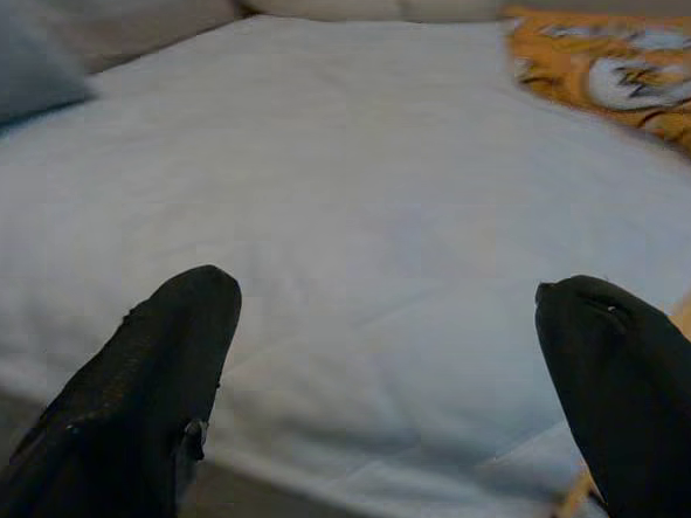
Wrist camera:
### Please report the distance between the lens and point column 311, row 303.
0.362 m, roughly.

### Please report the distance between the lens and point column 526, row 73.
0.781 m, roughly.

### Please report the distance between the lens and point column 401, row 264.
0.390 m, roughly.

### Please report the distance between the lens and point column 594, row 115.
0.644 m, roughly.

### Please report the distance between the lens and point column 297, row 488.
0.318 m, roughly.

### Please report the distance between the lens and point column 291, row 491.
0.319 m, roughly.

